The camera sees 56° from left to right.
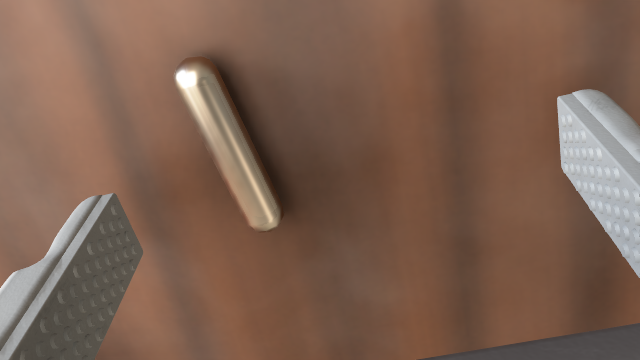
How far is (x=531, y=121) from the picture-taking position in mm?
166

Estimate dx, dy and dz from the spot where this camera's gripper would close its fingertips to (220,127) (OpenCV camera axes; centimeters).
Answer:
(-2.9, -1.4, 0.3)

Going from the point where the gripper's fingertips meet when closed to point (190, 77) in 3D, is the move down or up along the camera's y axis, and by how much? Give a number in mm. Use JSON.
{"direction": "up", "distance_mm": 26}

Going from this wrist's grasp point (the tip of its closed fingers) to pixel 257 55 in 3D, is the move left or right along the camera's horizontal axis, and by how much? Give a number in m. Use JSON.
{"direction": "left", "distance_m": 0.020}

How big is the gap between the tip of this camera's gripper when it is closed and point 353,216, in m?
0.03

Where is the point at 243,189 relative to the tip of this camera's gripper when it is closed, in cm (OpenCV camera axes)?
(-2.4, 0.3, 1.2)

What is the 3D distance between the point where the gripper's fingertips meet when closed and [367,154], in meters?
0.02

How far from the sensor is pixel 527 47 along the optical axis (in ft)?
0.51

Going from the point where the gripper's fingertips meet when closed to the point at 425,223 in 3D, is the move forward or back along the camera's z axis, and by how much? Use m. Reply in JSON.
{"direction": "forward", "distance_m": 0.030}

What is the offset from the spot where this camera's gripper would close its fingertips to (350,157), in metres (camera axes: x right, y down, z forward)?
(0.005, -0.006, 0.020)

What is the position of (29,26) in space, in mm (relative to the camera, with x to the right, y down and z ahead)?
(-75, -40, 156)

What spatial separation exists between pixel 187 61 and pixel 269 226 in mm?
51

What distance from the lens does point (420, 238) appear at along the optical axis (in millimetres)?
185

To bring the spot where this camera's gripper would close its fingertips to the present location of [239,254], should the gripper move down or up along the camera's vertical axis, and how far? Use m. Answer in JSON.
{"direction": "down", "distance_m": 0.023}

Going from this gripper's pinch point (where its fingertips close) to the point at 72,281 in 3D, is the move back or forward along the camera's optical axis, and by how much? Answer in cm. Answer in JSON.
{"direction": "back", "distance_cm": 2.5}

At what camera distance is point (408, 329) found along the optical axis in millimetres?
203

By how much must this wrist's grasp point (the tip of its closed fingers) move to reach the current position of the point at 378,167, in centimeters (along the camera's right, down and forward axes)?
(1.3, -0.4, 2.1)

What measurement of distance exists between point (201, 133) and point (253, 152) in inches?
0.59

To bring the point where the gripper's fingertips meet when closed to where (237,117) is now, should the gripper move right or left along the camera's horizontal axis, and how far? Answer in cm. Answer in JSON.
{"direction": "left", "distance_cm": 2.5}
